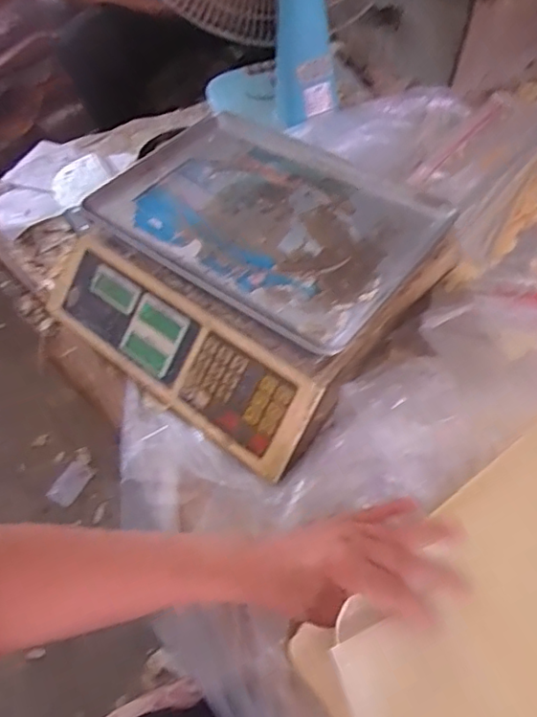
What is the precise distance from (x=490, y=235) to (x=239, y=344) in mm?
347

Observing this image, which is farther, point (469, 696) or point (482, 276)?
point (482, 276)

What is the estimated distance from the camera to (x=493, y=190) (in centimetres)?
67.8

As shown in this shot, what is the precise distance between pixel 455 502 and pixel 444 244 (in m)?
0.25

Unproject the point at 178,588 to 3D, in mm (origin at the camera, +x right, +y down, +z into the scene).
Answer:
(-63, 161, 413)

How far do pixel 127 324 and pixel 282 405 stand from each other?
194 millimetres

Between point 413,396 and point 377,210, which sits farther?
point 377,210

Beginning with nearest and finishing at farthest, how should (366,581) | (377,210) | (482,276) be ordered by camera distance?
(366,581), (377,210), (482,276)

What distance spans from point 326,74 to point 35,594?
2.168 ft

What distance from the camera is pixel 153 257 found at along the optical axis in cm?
56.5

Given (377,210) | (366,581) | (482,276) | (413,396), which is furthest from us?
(482,276)

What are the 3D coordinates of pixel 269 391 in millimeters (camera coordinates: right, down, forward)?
(1, 28, 505)

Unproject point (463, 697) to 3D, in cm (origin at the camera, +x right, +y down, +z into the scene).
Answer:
(14.5, 25.1, 43.4)

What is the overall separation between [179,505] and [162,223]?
282mm

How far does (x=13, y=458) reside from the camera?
1.12 m

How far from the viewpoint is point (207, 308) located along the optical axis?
1.791 feet

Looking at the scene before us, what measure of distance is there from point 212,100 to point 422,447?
26.56 inches

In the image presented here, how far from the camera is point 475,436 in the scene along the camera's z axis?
508 millimetres

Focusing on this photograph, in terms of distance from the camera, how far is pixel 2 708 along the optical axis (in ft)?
2.78

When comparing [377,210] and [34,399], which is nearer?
[377,210]

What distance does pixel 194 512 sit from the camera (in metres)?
0.51

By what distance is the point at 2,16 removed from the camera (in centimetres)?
127.9

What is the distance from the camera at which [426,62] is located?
0.81 m
